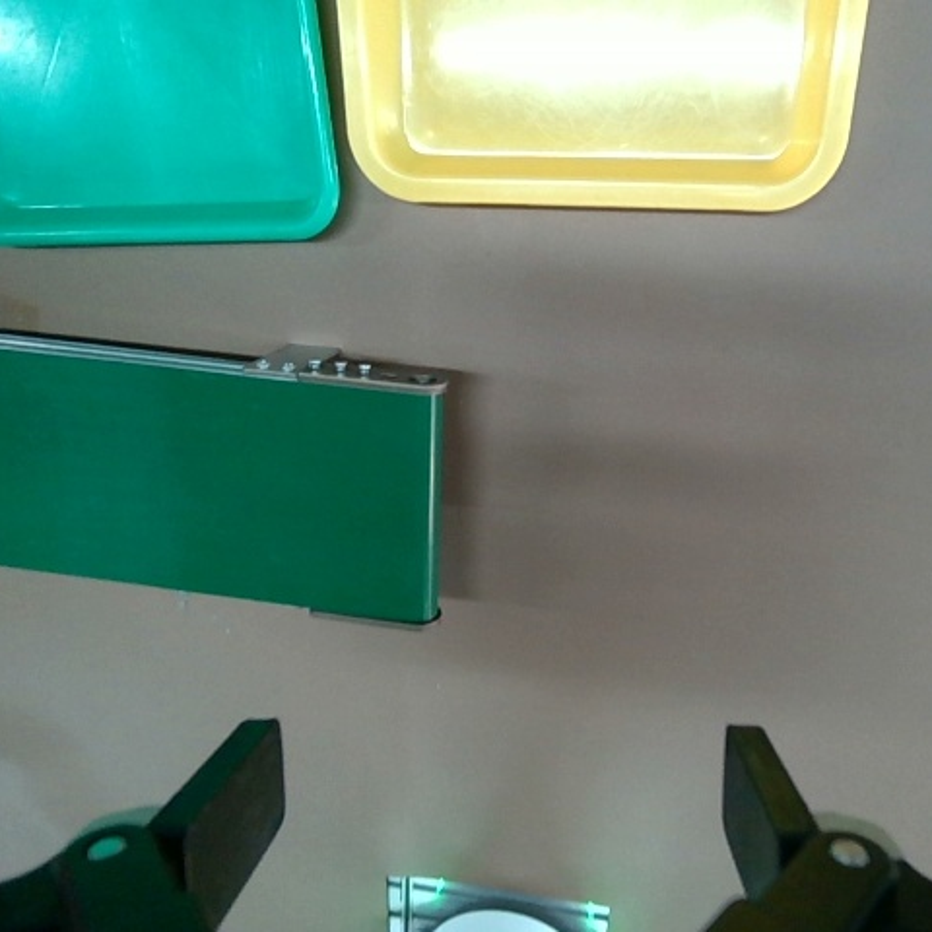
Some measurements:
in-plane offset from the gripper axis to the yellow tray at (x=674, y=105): right: 76 mm, up: 228 mm
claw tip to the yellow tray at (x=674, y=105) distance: 361 mm
